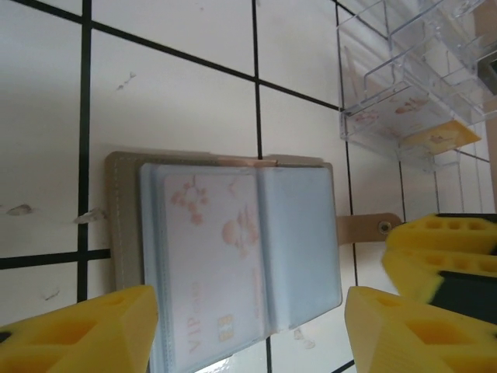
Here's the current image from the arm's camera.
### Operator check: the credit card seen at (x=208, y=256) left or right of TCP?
left

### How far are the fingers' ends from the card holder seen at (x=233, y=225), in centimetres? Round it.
7

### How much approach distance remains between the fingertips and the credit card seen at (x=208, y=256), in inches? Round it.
2

